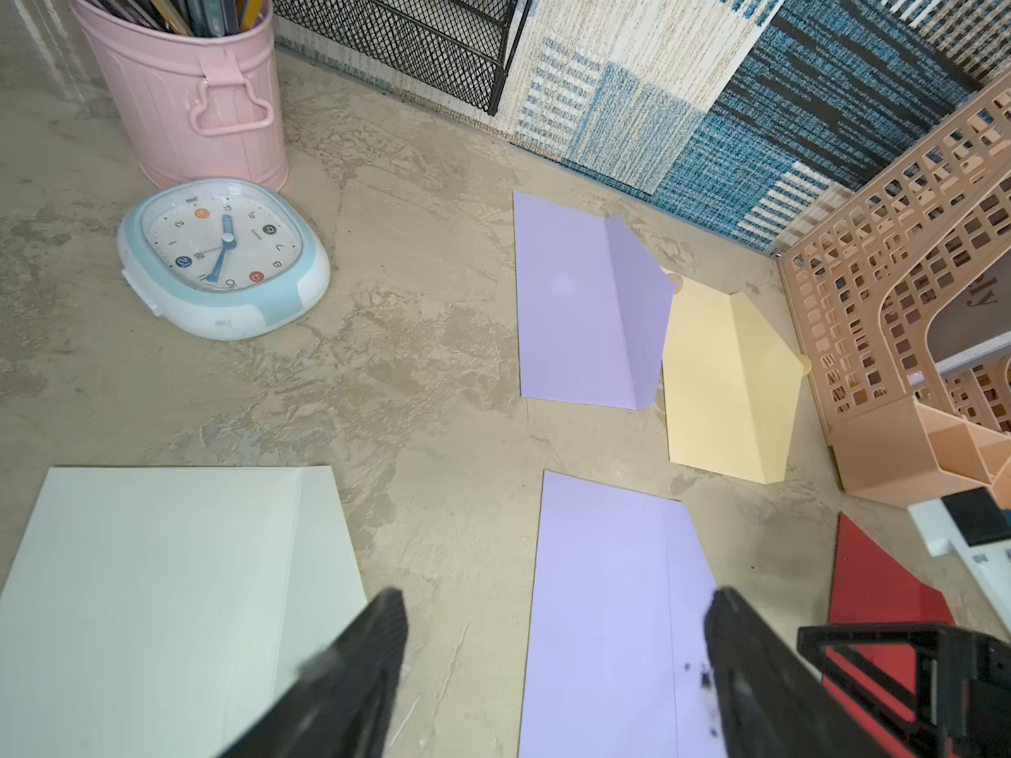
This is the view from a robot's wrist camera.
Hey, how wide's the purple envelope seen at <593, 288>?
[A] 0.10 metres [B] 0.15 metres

B

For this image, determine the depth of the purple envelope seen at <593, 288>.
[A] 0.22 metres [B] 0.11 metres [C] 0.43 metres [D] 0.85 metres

C

